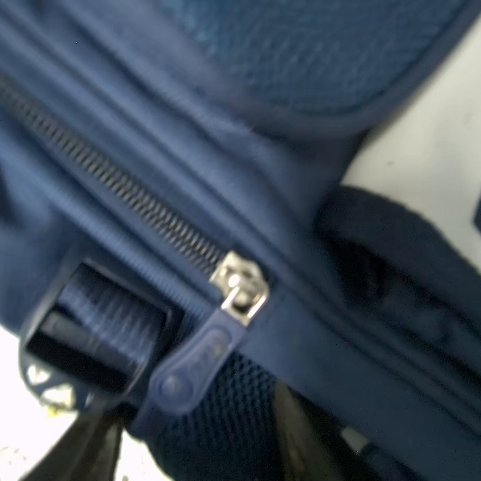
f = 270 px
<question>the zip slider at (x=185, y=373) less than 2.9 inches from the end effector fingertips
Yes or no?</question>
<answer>Yes.</answer>
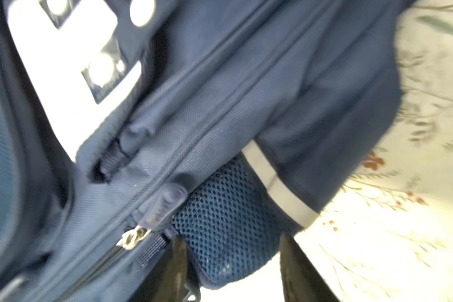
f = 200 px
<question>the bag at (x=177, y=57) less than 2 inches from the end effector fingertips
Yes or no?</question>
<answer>No.</answer>
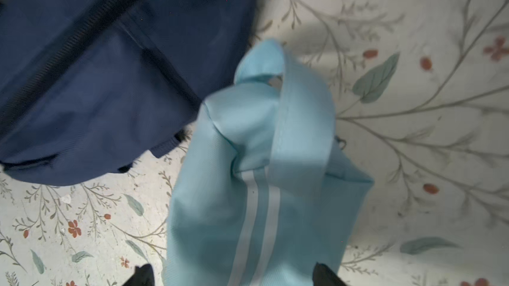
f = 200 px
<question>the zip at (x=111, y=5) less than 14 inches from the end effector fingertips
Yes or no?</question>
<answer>Yes.</answer>
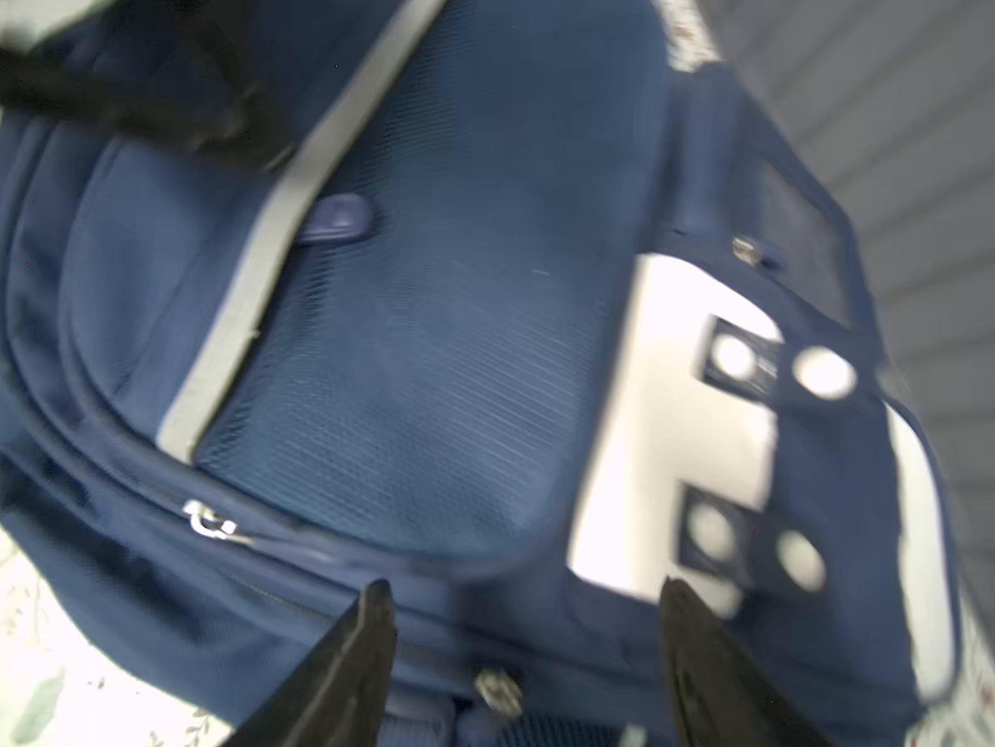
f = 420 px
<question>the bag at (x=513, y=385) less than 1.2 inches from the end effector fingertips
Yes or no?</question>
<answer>No.</answer>
